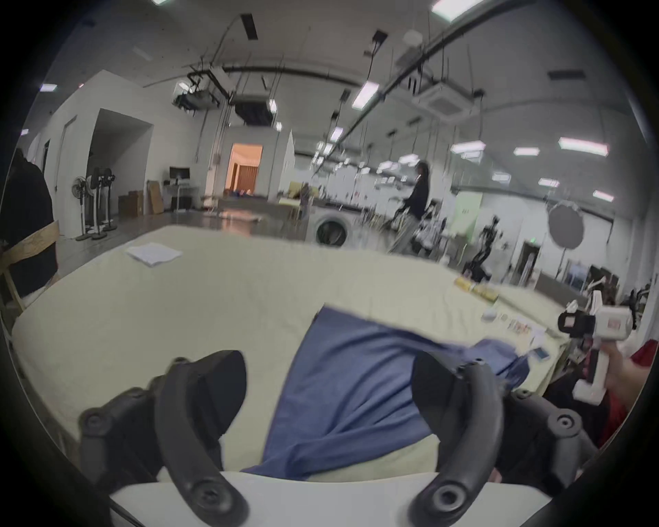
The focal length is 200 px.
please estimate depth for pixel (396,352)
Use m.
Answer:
0.395 m
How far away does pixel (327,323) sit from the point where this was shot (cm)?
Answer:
44.2 cm
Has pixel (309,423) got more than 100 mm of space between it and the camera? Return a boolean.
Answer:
true
